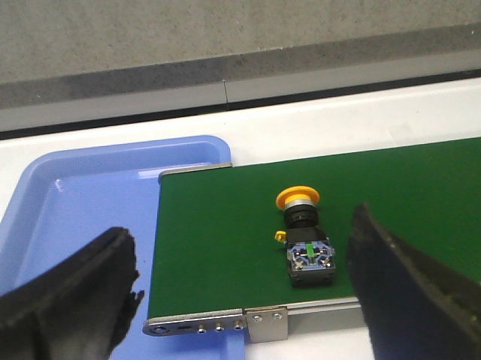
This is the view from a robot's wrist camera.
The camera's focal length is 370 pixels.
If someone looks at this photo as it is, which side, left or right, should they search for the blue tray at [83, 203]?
left
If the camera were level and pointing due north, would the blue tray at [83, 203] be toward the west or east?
west
